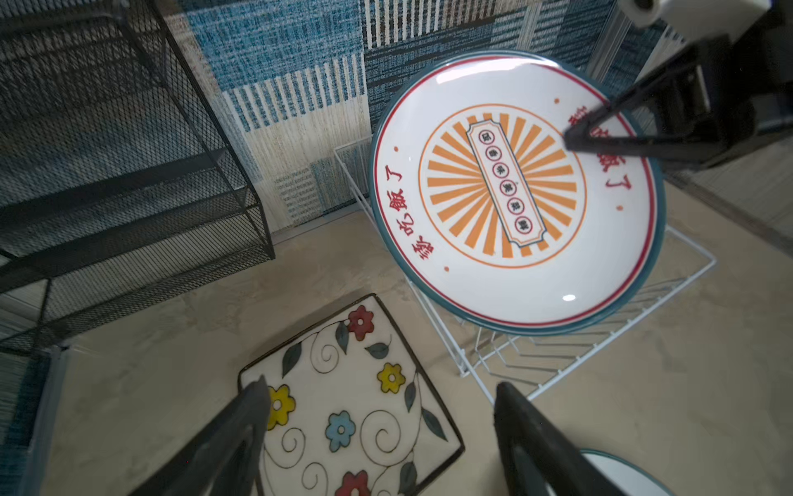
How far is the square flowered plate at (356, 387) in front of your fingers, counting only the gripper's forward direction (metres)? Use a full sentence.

In the gripper's forward direction, the gap from the tips to the square flowered plate at (356, 387) measures 0.172 metres.

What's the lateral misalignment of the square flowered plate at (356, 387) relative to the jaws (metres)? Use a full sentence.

To line the gripper up with the square flowered plate at (356, 387), it needs to move 0.034 metres to the left.

